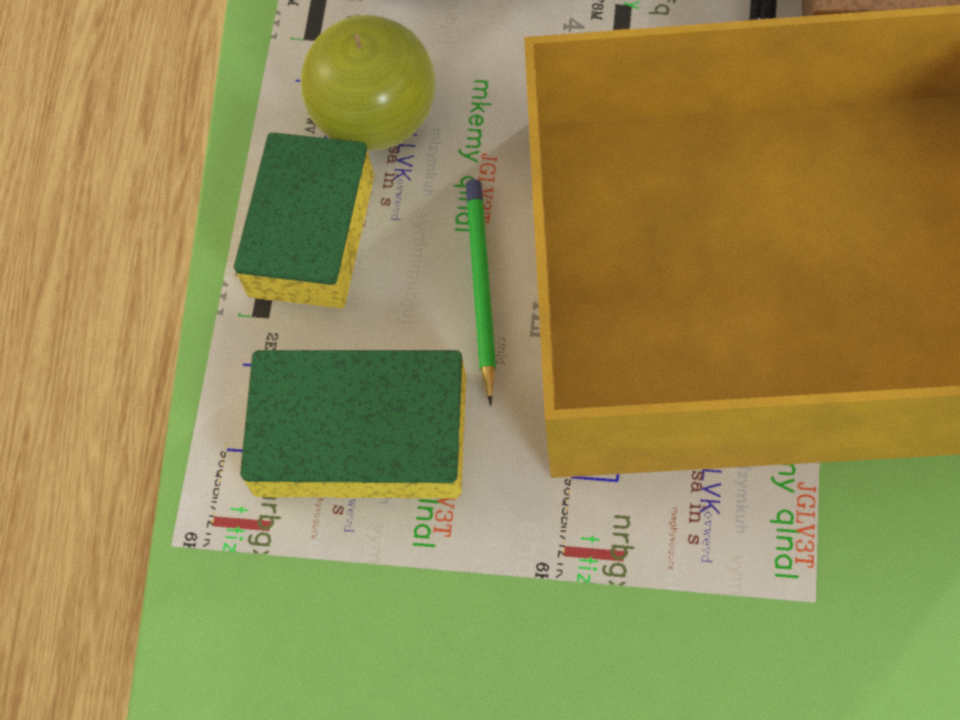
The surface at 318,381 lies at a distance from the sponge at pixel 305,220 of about 9.7 centimetres.
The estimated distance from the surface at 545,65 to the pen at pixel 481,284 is 12.7 centimetres.
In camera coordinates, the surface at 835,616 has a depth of 80.4 centimetres.
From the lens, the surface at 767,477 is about 83.6 centimetres away.
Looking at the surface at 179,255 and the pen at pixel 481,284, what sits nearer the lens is the pen at pixel 481,284.
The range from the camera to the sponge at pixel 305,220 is 87.8 centimetres.
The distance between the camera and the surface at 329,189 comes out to 88.5 centimetres.
